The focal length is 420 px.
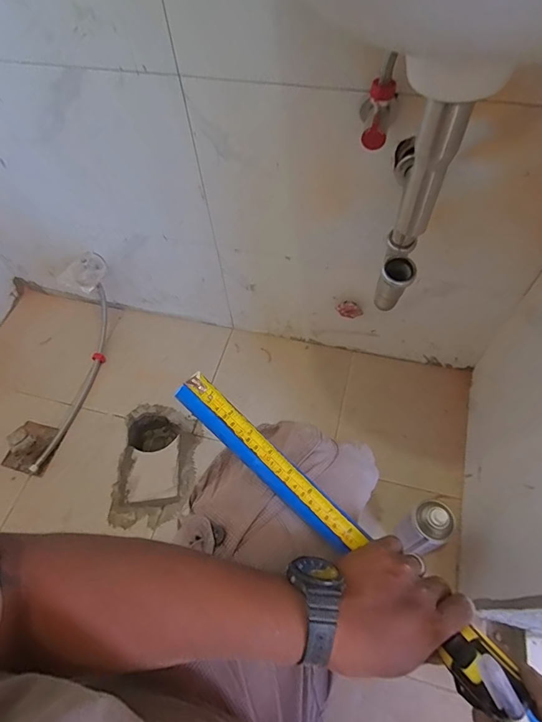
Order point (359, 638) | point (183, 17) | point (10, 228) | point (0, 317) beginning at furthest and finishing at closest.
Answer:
point (0, 317), point (10, 228), point (183, 17), point (359, 638)

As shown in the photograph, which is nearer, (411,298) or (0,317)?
(411,298)

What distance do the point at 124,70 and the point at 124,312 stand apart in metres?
0.610

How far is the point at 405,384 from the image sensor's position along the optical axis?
93.9cm

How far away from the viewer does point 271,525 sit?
0.390 meters

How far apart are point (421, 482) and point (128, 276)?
0.772 meters

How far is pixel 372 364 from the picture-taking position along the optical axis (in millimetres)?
963

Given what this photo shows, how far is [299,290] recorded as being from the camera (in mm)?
856

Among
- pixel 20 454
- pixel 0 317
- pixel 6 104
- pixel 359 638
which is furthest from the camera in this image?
pixel 0 317

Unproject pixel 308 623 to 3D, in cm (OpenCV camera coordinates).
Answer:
(2.7, 19.1, 30.1)

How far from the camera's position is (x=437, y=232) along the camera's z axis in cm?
64.4

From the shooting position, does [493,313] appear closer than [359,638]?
No

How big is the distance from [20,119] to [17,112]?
0.041 feet

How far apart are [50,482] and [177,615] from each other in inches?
27.84

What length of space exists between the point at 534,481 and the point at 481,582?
20.5cm

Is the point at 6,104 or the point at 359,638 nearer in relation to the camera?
the point at 359,638

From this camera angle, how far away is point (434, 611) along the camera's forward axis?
1.076 ft

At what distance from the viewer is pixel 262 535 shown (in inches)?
15.20

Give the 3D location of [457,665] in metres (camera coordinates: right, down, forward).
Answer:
(0.143, 0.234, 0.319)

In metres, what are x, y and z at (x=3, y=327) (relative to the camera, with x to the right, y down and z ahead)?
(-0.693, -0.086, 1.076)

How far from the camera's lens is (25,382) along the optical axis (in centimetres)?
99.8

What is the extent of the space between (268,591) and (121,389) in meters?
0.760

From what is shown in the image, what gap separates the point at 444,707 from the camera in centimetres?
63.6
